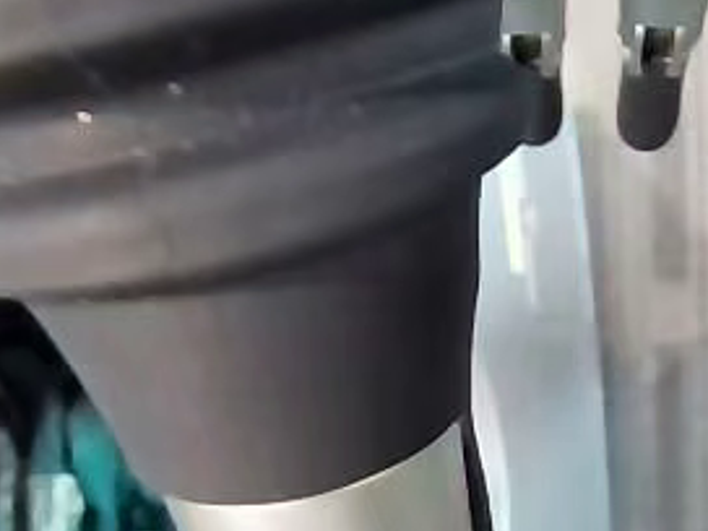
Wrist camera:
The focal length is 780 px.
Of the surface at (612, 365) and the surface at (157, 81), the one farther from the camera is the surface at (612, 365).
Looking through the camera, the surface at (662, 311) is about 58.0 cm away.
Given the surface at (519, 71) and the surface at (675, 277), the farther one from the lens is the surface at (675, 277).
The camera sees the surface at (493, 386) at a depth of 46.6 cm.
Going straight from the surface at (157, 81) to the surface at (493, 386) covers 43.2 cm.
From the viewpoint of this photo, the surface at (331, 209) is 5.5 cm away.
